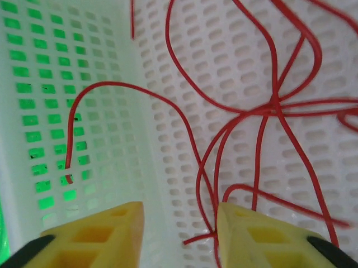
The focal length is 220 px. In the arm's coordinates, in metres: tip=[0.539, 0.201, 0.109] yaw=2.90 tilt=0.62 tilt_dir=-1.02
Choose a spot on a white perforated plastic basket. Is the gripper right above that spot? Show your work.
White perforated plastic basket: at (124, 64)
Where the gripper would land: (228, 174)
Error right in the picture: about -0.087 m
Error up in the picture: about 0.090 m
Picture right, in the arm's axes = (cos(yaw), sin(yaw)) = (cos(2.90), sin(2.90)) = (-0.971, 0.239)
Picture up, in the arm's axes = (-sin(yaw), cos(yaw)) = (-0.239, -0.971)
Move = error right * picture right + error up * picture up = -0.087 * (-0.971, 0.239) + 0.090 * (-0.239, -0.971) = (0.063, -0.108) m
Target = tip + move = (0.539, 0.201) + (0.063, -0.108) = (0.602, 0.093) m
Length of the move = sqrt(0.063^2 + (-0.108)^2) = 0.125 m
Lined up (within 0.02 m)? 0.125 >= 0.02, so no
